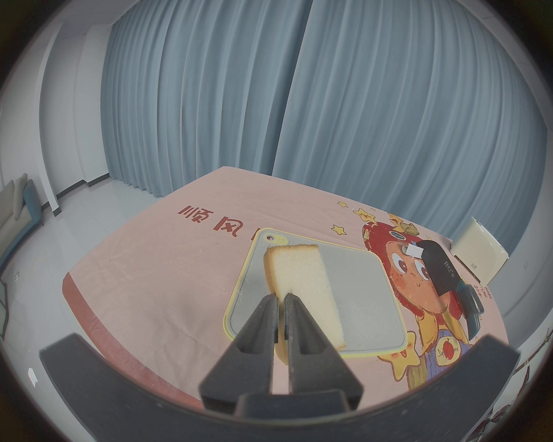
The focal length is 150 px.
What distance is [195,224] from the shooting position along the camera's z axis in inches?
10.59

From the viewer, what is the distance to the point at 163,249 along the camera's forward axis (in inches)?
8.15

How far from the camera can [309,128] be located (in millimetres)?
831

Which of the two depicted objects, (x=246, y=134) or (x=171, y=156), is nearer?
(x=246, y=134)

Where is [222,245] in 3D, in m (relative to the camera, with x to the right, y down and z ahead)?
(-0.090, 0.041, 0.240)

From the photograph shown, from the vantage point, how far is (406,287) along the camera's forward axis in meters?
0.224

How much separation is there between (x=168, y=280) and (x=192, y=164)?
4.384ft

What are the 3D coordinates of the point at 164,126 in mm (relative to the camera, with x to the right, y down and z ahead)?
(-1040, -881, 1056)

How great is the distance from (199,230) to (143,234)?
0.110m

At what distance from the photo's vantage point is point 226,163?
1104mm

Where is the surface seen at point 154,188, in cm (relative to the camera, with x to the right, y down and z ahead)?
(-150.0, -40.8, 151.7)

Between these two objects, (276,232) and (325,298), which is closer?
(325,298)

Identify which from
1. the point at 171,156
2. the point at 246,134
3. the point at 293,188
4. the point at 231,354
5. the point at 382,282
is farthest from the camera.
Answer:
the point at 171,156

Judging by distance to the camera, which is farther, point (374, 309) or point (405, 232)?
point (405, 232)

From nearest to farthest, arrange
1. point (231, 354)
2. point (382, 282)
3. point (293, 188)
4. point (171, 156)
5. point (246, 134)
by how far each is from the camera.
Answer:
point (231, 354) < point (382, 282) < point (293, 188) < point (246, 134) < point (171, 156)

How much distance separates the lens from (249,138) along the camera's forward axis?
948mm

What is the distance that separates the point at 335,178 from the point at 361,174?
6.83 inches

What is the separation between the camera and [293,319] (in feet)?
0.206

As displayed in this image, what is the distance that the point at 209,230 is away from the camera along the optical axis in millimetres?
264

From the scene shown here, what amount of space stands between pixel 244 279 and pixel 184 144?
4.607ft

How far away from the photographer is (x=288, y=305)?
74 mm

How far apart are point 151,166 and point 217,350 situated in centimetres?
198.0

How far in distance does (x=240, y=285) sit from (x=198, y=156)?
4.179 feet
